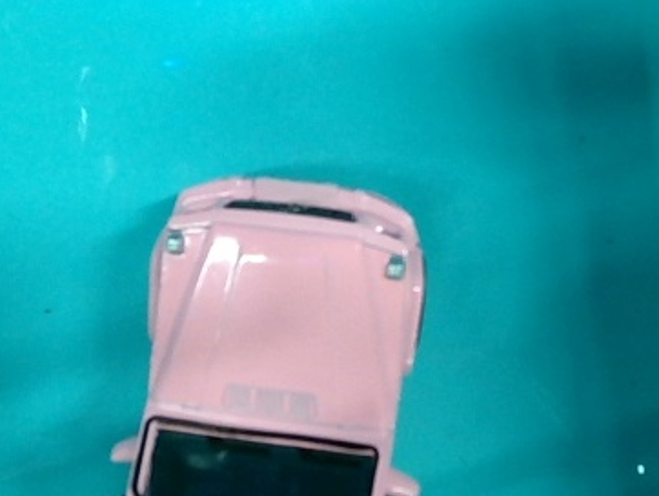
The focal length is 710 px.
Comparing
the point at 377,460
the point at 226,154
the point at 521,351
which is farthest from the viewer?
the point at 521,351

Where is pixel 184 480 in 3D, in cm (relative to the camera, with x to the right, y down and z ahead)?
(-2.7, 4.4, 13.0)

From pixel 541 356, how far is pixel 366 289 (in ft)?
0.23

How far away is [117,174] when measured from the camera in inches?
6.12

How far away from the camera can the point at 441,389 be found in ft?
0.60

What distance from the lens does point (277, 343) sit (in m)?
0.14

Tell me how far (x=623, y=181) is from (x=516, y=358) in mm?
51

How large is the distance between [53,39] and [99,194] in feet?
0.11

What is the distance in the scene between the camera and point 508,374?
7.24 inches

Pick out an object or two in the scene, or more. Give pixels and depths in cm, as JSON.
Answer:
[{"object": "pink jeep toy", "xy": [281, 356], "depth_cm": 13.7}]

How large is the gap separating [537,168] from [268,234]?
7.0 centimetres

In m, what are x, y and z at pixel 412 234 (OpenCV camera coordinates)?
(0.019, -0.003, 0.160)

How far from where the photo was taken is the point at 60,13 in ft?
0.47

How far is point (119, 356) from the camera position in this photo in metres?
0.17

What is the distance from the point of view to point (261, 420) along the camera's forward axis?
0.440 ft

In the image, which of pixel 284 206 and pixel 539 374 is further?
pixel 539 374

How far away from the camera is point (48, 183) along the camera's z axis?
0.15 metres

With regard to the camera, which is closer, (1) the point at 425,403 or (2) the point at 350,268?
(2) the point at 350,268
